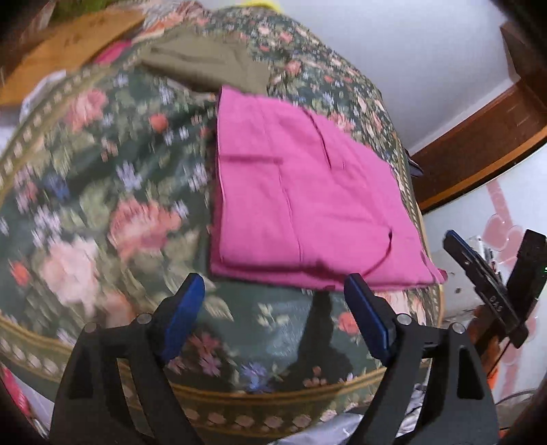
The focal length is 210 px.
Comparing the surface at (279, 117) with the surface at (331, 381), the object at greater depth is the surface at (279, 117).
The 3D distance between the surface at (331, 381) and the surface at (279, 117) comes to 23 centimetres.
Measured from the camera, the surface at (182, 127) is 20 centimetres away.
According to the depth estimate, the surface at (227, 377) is 9 centimetres from the camera.
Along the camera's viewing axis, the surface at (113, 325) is 10 centimetres out.
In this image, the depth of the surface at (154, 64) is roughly 18 centimetres.
